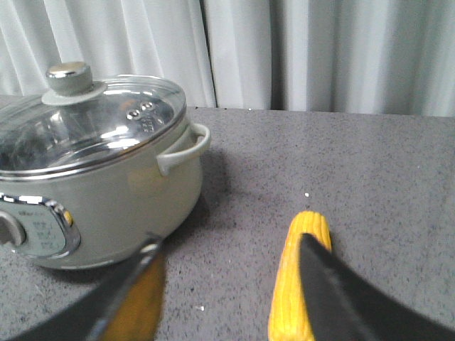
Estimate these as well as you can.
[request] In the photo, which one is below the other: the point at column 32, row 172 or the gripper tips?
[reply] the gripper tips
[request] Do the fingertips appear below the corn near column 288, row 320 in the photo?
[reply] no
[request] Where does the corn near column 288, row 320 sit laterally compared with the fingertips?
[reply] 45 mm right
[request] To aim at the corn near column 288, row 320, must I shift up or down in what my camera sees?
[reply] down
